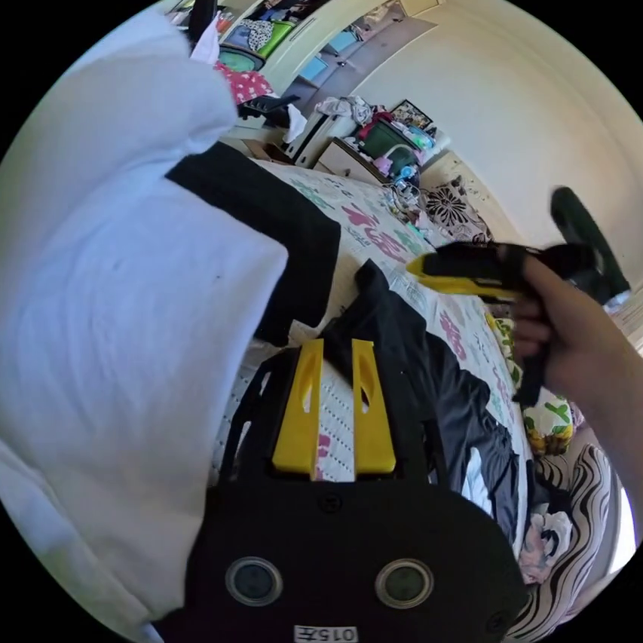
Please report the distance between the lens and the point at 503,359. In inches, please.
30.0 inches.
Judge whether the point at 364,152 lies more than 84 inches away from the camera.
No.
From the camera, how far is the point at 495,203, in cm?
114.4 centimeters.
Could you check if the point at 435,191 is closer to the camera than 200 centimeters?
Yes.
